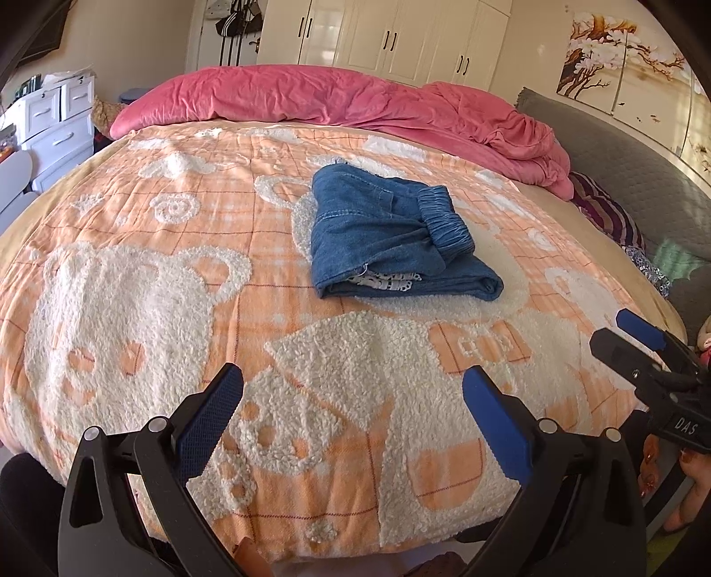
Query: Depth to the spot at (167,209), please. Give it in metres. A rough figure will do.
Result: 0.26
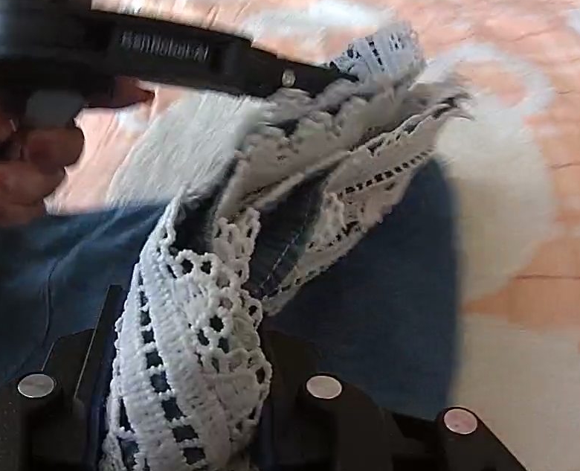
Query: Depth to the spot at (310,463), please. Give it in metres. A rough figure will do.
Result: 0.07
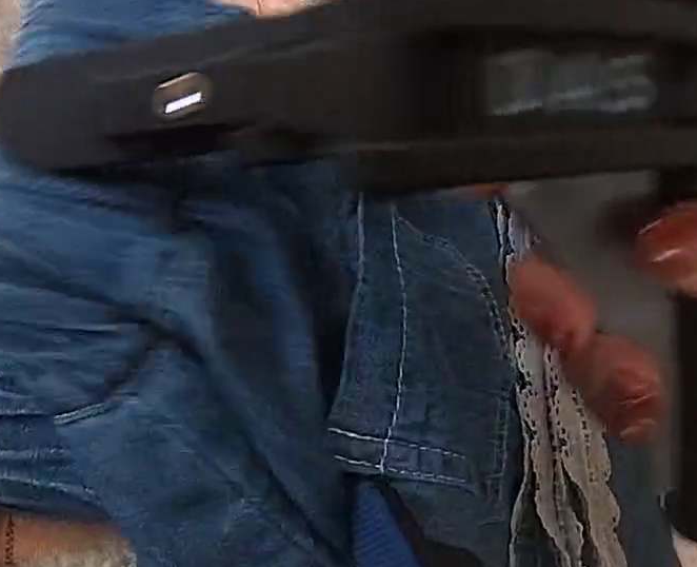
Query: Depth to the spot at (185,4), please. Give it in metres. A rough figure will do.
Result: 0.11
